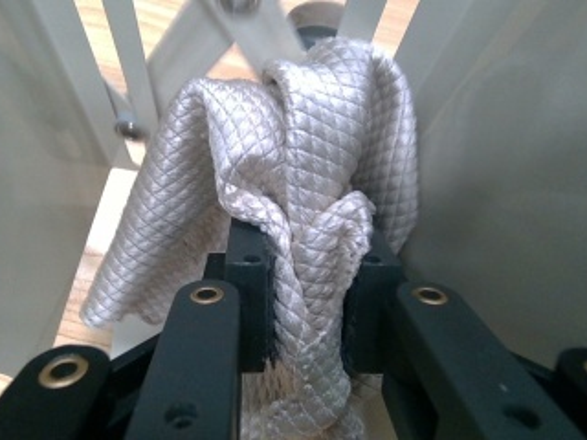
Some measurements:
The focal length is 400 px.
Q: Out of the spot at [386, 253] and the spot at [439, 340], which one is the farther away?
A: spot at [386, 253]
Q: the depth at the bunched grey quilted cloth at [287, 173]? Answer in inches.
A: 3.3
Q: Would you say the spot at [376, 307] is behind the spot at [44, 411], depth-wise, from the camera's view?
A: Yes
Q: Determine whether the spot at [248, 178] is located at a distance greater than 5 inches from the camera.
A: No
Q: How far is the spot at [44, 411] from the bunched grey quilted cloth at [287, 173]? Answer in inches.
A: 2.3
